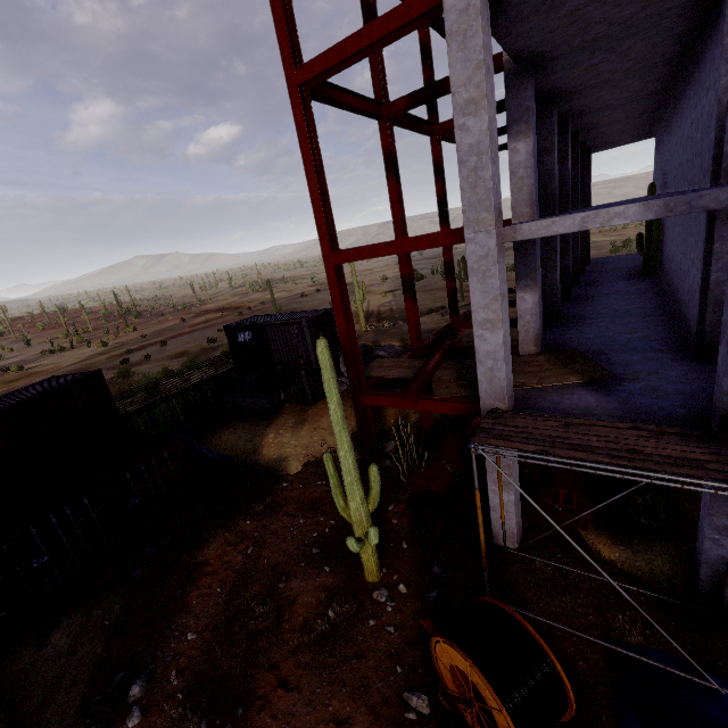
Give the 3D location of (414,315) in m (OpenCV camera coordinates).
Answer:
(1.84, -1.76, 13.23)

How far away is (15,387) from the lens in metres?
50.6

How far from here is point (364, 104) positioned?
10641mm

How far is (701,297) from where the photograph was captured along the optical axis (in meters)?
8.91

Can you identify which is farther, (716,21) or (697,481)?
(716,21)

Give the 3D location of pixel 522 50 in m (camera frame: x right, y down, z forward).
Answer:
(3.64, -7.20, 8.36)

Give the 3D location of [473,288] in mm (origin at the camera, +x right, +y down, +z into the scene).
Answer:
(2285, -1575, 7578)

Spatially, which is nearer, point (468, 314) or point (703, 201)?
point (703, 201)

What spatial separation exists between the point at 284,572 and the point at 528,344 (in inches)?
380

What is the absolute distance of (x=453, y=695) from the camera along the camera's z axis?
5898mm

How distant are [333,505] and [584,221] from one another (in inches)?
416

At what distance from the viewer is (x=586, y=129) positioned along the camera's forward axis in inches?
719

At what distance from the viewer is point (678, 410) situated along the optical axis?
719cm

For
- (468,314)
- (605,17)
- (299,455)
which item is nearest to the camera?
(605,17)

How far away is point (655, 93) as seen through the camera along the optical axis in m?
14.2

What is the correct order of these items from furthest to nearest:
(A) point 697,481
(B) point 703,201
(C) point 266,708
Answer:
(C) point 266,708 > (B) point 703,201 > (A) point 697,481

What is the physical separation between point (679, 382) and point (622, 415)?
7.03 ft

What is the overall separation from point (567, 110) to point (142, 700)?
22.0 metres

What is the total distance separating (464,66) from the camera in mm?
6328

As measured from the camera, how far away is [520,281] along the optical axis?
10.8 meters

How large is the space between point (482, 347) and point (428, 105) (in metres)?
11.6

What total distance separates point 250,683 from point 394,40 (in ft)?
43.3

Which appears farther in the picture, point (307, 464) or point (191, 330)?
point (191, 330)
